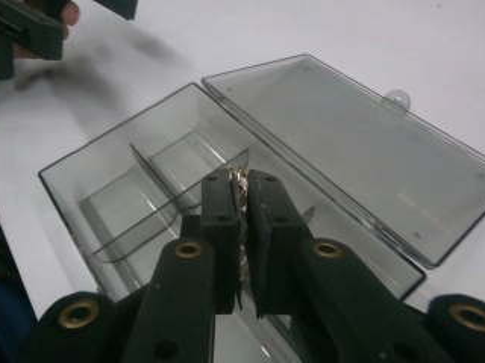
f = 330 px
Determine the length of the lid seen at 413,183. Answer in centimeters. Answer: 21.2 centimeters
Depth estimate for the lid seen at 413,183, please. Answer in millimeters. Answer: 220 millimeters
